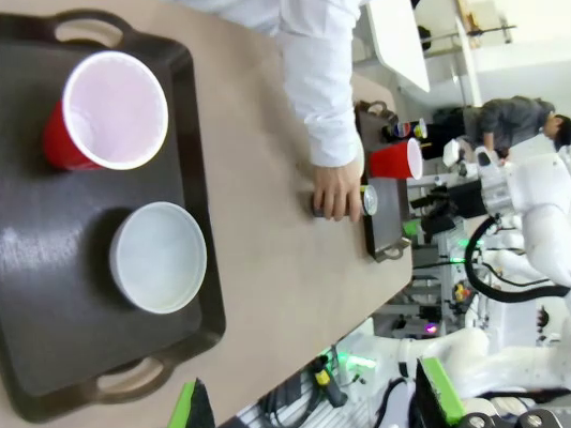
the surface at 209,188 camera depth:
0.51 meters
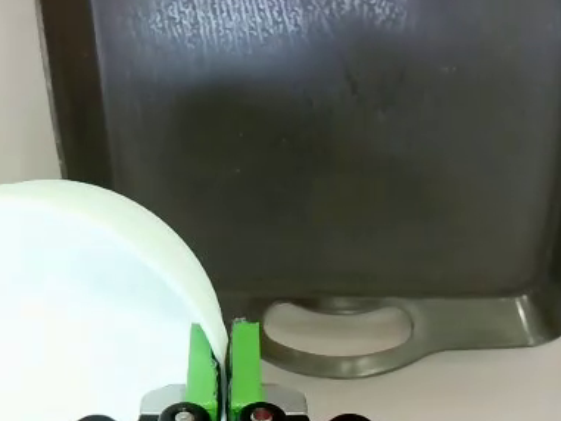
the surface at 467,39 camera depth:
0.24 meters
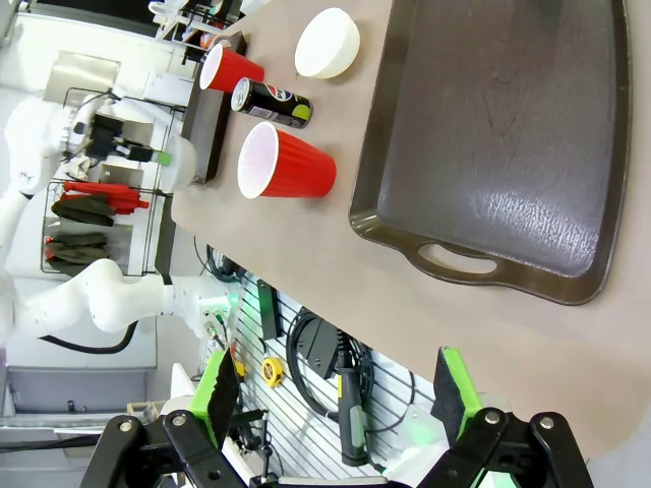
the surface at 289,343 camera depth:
0.77 meters
